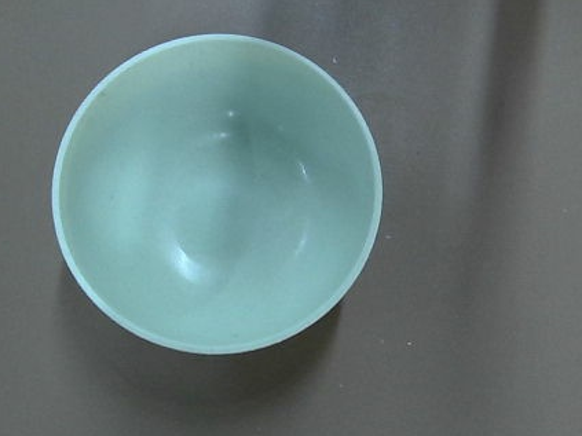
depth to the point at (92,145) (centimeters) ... 27.5
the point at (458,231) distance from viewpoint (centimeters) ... 31.8
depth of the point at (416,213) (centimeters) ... 31.9
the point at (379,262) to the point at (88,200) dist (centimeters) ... 14.0
